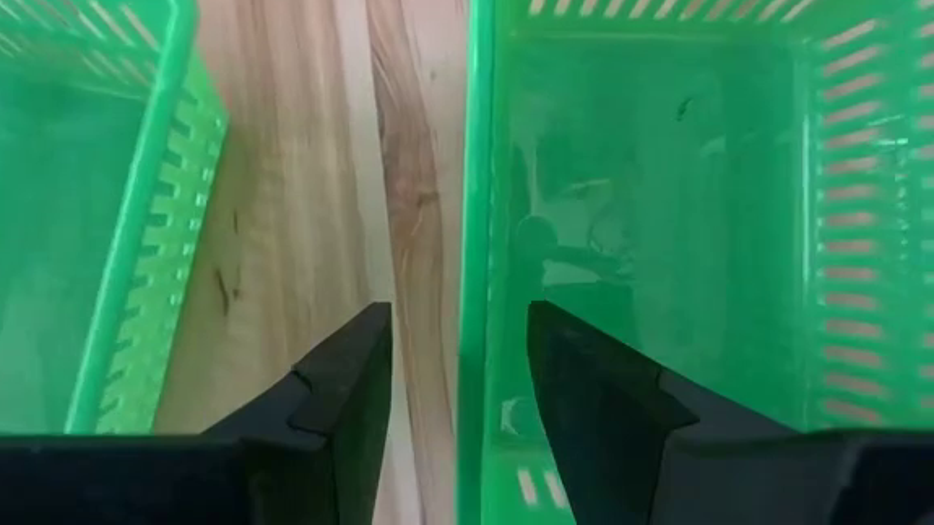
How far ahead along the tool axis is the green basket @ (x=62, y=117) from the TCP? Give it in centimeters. Roughly 5.9 centimeters ahead of the tips.
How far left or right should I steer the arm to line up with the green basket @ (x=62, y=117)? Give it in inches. Probably 4.5 inches to the left.
